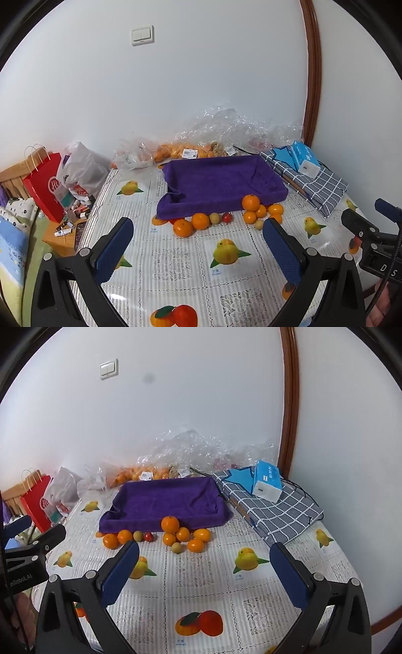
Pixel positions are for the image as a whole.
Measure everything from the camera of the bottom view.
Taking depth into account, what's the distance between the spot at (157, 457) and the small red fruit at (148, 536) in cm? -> About 38.5 cm.
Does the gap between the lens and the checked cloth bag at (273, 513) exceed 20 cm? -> Yes.
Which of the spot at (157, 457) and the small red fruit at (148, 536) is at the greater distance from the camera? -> The spot at (157, 457).
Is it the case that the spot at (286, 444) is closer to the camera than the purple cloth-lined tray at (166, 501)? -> No.
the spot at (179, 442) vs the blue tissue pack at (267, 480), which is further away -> The spot at (179, 442).
